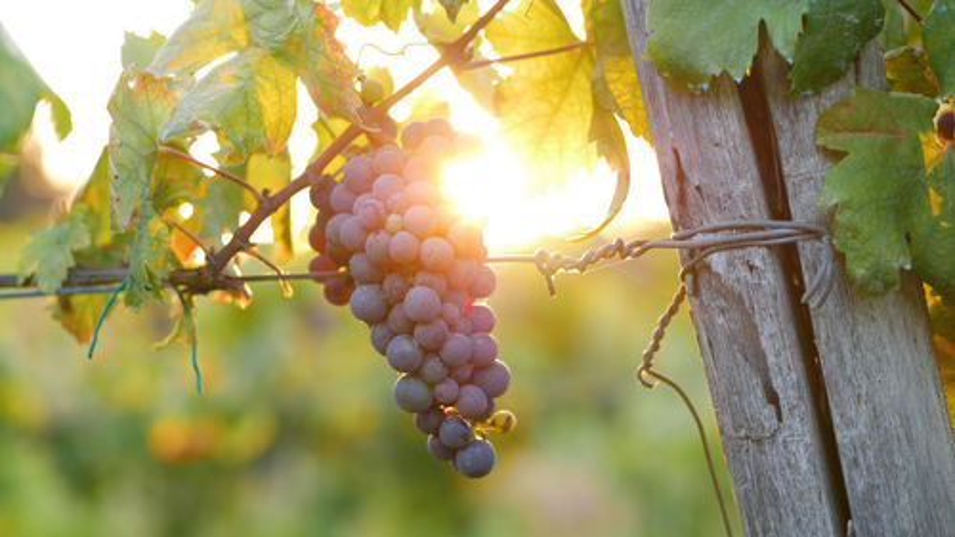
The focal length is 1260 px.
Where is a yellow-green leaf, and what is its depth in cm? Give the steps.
Position in the image: (134, 140)
Opposite edges: (119, 228), (146, 73)
Span in pixels = √((146 − 119)² + (228 − 73)²) = 157 px
Actual span ≈ 6.9 cm
Distance = focal length × actual span / span in pixels = 1260 × 6.9 / 157 = 55.4 cm
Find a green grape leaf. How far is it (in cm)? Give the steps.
Position in the image: (877, 182)
Opposite edges: (875, 90), (877, 293)
Span in pixels = √((877 − 875)² + (293 − 90)²) = 203 px
Actual span ≈ 7.8 cm
Distance = focal length × actual span / span in pixels = 1260 × 7.8 / 203 = 48.4 cm
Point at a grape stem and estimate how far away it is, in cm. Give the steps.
Position in the image: (520, 56)
Opposite edges: (457, 67), (589, 44)
Span in pixels = √((589 − 457)² + (67 − 44)²) = 134 px
Actual span ≈ 6.2 cm
Distance = focal length × actual span / span in pixels = 1260 × 6.2 / 134 = 58.3 cm
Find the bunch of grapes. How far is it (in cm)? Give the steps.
Position in the image: (417, 287)
Opposite edges: (375, 150), (478, 474)
Span in pixels = √((478 − 375)² + (474 − 150)²) = 340 px
Actual span ≈ 14.1 cm
Distance = focal length × actual span / span in pixels = 1260 × 14.1 / 340 = 52.3 cm
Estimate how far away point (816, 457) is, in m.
0.497
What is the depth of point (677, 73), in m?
0.495
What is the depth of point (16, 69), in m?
0.702
